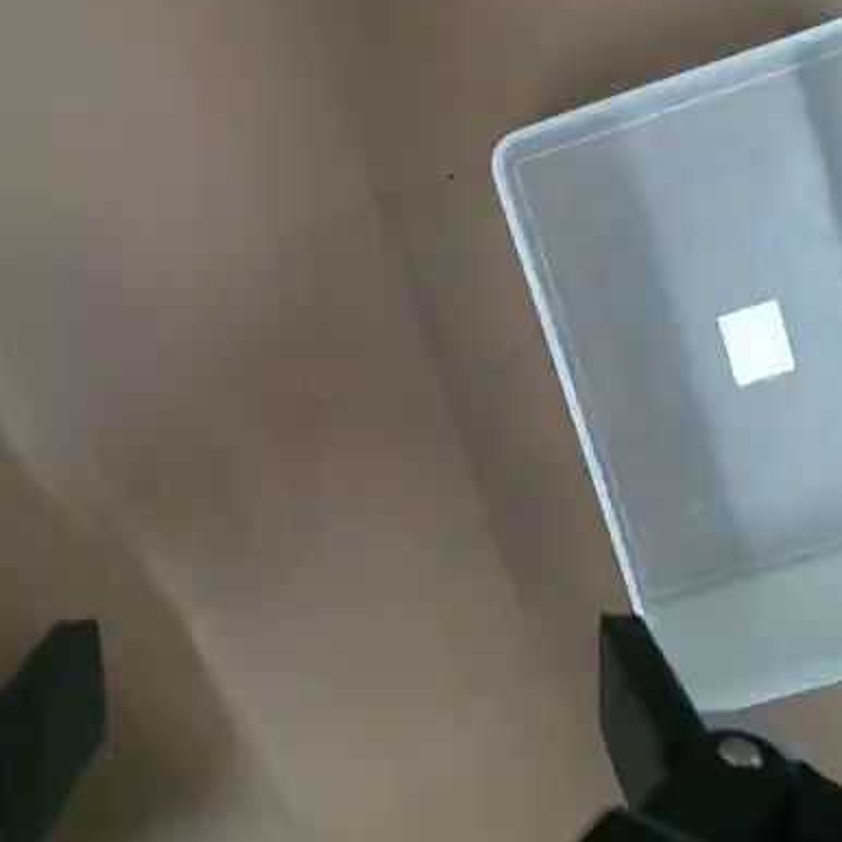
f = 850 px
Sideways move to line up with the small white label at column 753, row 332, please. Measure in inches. Close to 8.5 inches to the right.
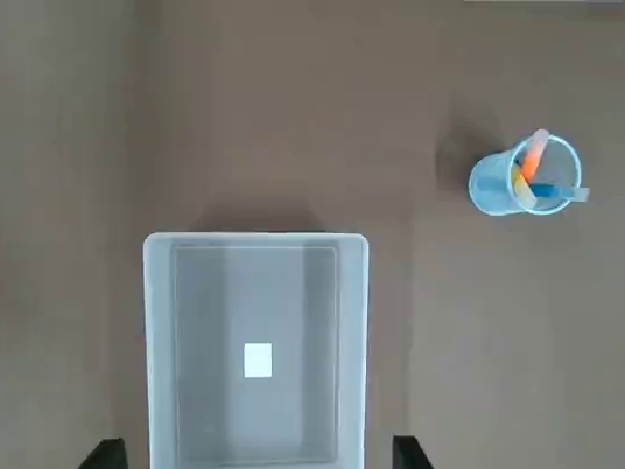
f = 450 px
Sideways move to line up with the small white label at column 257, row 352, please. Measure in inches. Close to 1.3 inches to the left.
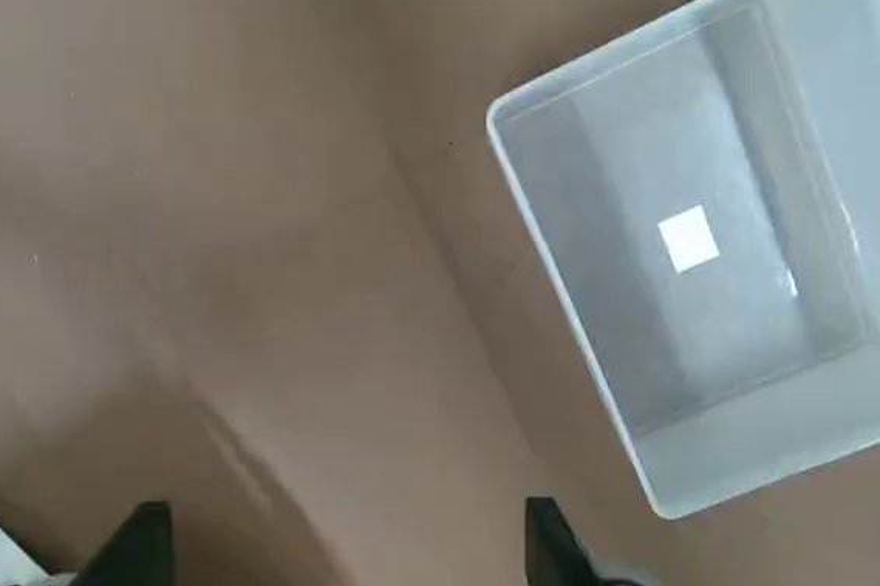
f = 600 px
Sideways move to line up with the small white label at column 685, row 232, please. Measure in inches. Close to 9.7 inches to the right.
